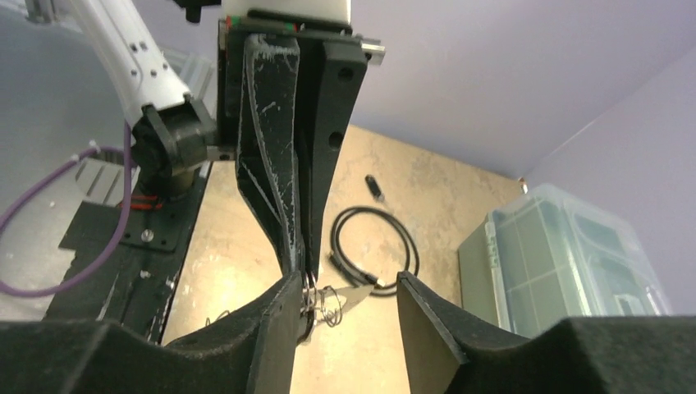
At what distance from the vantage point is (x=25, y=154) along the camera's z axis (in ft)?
1.42

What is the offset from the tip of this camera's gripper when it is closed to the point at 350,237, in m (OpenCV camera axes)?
(-0.004, 0.032, 0.435)

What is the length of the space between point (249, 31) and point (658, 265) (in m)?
0.75

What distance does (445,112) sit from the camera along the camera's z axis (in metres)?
0.76

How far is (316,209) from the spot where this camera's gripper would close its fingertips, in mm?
45

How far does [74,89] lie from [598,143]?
970mm

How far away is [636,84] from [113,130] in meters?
0.95

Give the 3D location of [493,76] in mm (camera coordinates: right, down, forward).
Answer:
(271, -244, 692)

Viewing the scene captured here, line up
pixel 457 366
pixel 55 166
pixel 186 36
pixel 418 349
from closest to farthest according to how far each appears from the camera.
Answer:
pixel 457 366 < pixel 418 349 < pixel 55 166 < pixel 186 36

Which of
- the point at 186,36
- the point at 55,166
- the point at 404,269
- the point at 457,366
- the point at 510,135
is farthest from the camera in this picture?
the point at 510,135

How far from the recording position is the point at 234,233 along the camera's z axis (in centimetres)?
50.2

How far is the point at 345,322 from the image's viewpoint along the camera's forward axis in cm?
49.7

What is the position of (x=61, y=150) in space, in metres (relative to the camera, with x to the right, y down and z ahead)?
(-0.378, -0.066, 0.454)

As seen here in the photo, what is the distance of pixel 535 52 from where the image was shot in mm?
654

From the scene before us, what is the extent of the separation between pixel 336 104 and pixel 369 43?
3.7cm

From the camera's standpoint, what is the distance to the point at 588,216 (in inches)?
20.33

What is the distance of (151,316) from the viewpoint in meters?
0.40

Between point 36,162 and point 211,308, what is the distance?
0.28 metres

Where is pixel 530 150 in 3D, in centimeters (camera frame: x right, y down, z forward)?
(42.5, -12.4, 85.7)

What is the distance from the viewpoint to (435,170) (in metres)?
0.78

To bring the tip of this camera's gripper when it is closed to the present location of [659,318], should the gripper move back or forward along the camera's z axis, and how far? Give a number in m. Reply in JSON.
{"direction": "back", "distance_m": 0.114}

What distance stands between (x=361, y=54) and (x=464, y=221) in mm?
618

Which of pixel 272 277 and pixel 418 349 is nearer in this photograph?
pixel 418 349

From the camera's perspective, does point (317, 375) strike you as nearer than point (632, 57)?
Yes

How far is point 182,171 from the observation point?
39.8cm

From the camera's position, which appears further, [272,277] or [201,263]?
[272,277]

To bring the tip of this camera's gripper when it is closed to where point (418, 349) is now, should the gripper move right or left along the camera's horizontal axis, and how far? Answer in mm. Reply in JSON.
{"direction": "right", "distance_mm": 17}
